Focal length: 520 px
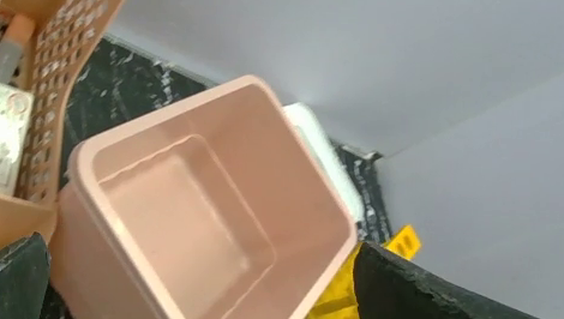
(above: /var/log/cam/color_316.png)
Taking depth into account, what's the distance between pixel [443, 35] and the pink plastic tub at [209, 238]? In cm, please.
47.4 cm
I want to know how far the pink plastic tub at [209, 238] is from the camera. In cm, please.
60.2 cm
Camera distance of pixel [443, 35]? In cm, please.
81.7 cm
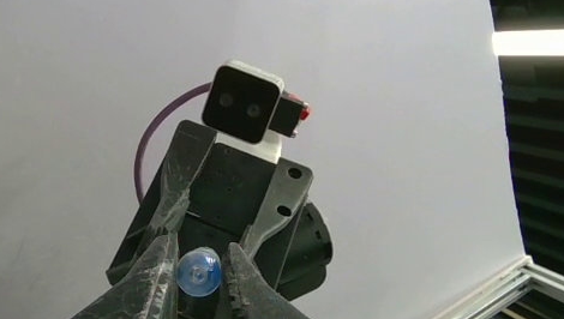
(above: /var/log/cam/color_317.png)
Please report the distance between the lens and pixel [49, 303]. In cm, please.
64.5 cm
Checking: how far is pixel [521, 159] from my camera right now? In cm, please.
308.8 cm
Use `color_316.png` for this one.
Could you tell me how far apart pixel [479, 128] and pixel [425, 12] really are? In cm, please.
30.8 cm
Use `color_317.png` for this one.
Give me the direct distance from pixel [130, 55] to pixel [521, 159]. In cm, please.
288.7 cm
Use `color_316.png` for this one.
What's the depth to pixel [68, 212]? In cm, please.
36.0 cm
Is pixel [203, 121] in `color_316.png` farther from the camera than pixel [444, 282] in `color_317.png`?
No
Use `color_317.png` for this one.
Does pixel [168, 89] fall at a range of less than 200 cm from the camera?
Yes
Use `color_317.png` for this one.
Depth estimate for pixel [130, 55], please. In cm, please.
62.1 cm
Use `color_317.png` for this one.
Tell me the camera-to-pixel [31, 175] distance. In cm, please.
60.1 cm
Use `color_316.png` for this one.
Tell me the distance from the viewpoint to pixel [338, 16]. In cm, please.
74.1 cm
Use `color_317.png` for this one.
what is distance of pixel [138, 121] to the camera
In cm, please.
64.3 cm
